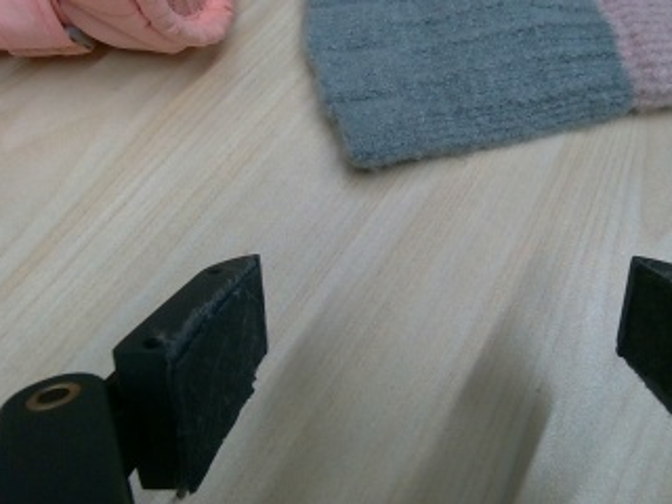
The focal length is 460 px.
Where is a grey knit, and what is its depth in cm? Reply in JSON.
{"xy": [450, 76], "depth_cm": 14.6}
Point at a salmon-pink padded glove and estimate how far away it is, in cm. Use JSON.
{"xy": [24, 26], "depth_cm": 12.5}
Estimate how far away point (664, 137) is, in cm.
15.9
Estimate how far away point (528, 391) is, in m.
0.119
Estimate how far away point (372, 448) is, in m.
0.110
